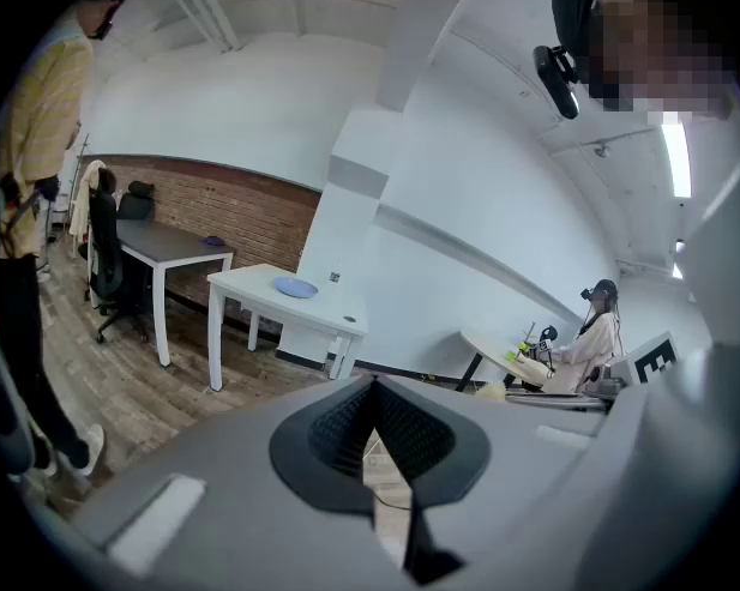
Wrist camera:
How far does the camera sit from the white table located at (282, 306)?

Roughly 0.7 meters from the viewpoint.

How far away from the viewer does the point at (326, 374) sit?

1.5 meters from the camera.

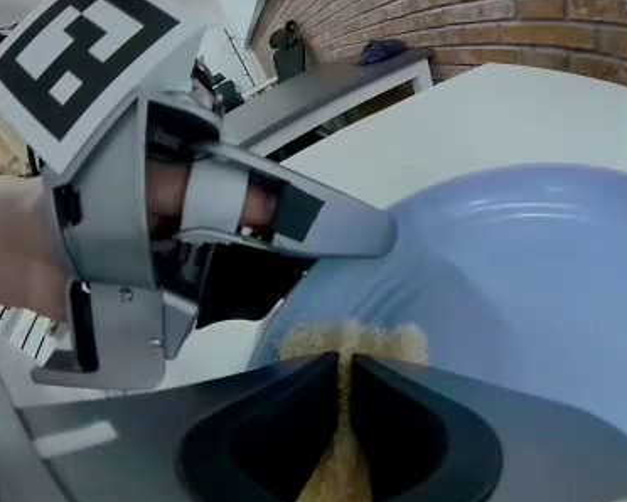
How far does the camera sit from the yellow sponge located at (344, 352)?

Roughly 0.1 meters from the viewpoint.

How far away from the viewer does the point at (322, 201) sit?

0.1 meters from the camera.

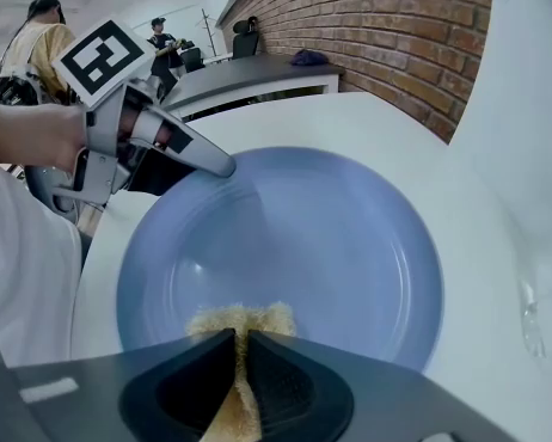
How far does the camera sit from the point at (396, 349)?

Roughly 0.1 meters from the viewpoint.

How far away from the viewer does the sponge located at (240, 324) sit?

0.1 meters from the camera.

